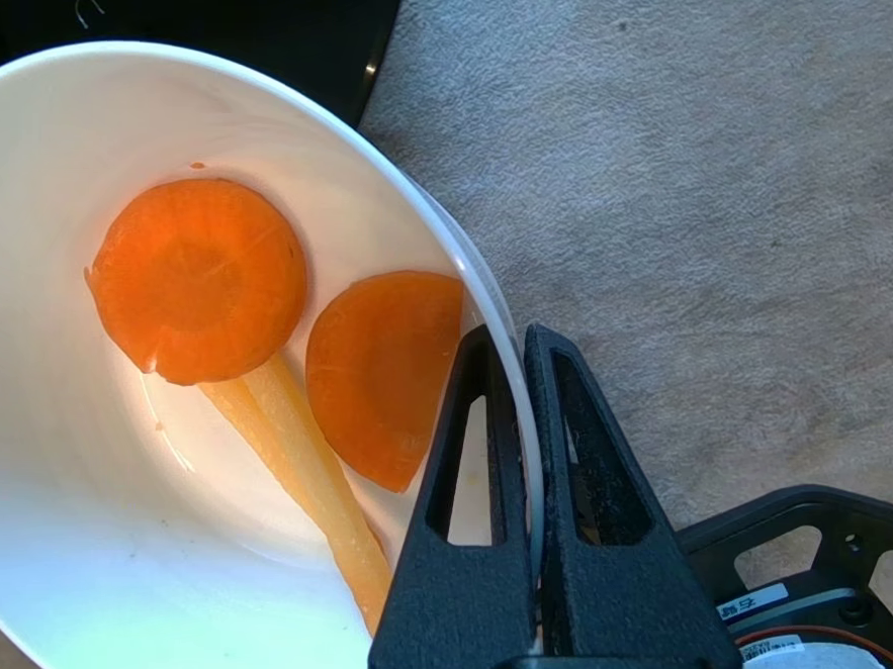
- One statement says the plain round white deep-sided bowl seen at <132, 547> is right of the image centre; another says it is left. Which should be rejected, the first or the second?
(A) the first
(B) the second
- A
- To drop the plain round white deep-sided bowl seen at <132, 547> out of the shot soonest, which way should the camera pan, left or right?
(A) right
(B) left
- A
